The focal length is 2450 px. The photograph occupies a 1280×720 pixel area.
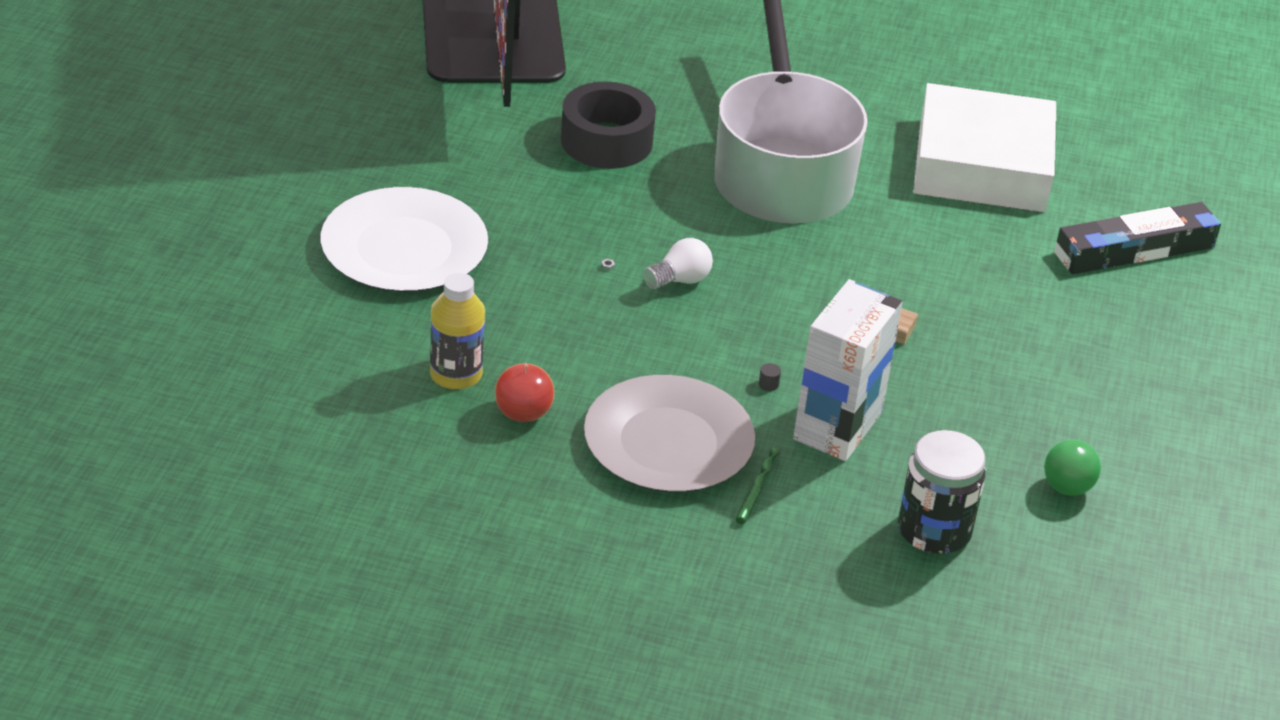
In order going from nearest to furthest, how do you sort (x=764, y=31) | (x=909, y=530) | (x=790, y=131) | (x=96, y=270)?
(x=909, y=530), (x=96, y=270), (x=790, y=131), (x=764, y=31)

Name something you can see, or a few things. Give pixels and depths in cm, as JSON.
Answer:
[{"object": "bulb", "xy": [680, 264], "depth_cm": 267.7}, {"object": "bottle", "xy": [457, 334], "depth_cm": 250.3}]

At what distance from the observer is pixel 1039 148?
286.3cm

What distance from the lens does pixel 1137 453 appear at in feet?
8.374

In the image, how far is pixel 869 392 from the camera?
98.06 inches

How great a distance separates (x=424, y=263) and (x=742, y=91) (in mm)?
443

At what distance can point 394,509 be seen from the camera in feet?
7.910

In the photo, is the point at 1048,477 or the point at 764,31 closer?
the point at 1048,477

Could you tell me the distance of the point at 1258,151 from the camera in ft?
9.798

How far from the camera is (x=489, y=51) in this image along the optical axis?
3013mm

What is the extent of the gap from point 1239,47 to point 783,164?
0.758 meters

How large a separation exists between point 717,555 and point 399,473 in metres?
0.330

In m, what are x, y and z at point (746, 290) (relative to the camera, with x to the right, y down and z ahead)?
(0.118, -0.077, 2.711)

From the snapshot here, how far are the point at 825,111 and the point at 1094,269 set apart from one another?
1.210 feet

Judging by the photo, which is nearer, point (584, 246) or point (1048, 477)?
point (1048, 477)

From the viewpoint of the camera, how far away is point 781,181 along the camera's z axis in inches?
109.05

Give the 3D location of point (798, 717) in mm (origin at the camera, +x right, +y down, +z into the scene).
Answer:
(145, 327, 2244)

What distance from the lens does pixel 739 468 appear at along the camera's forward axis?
2.468 m
